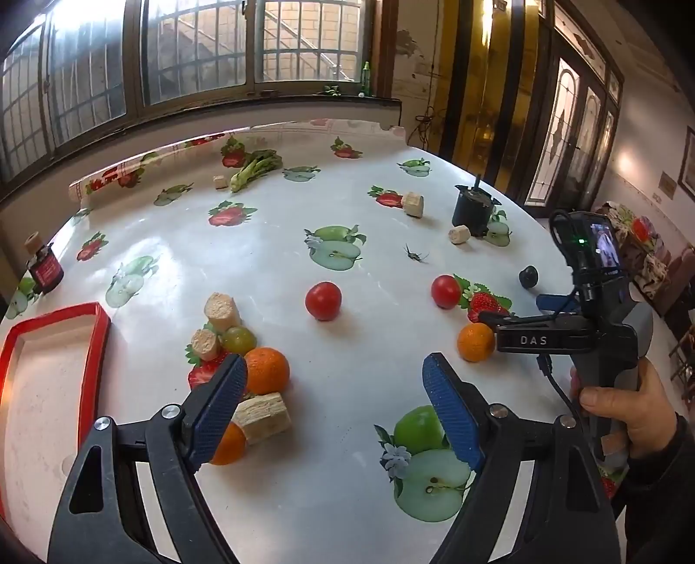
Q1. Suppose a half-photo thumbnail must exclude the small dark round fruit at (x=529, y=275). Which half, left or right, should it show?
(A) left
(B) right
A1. A

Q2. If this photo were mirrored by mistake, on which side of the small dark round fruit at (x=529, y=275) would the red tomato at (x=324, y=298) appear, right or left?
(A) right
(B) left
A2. A

